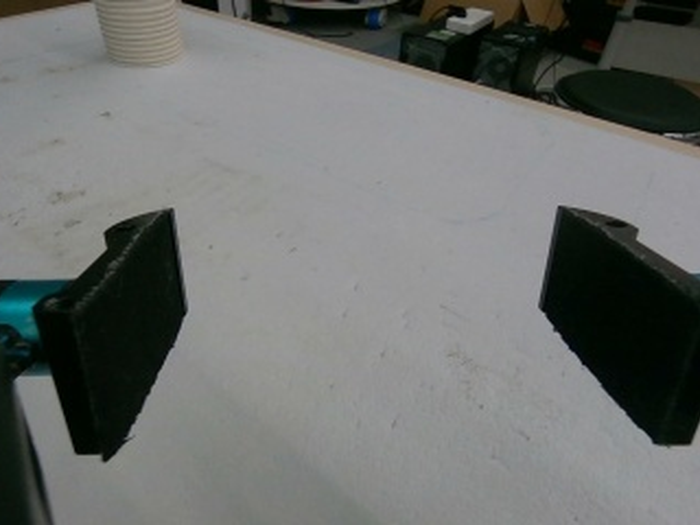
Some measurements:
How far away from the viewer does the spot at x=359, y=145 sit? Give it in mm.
It's about 348 millimetres away.
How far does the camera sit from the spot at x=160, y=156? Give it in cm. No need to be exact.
Roughly 32 centimetres from the viewpoint.
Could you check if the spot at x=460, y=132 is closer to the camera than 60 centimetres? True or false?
true
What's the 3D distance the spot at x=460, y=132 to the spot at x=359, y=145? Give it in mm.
Just about 84 millimetres.
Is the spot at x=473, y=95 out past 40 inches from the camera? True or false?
false
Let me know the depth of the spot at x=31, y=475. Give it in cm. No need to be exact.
5 centimetres.
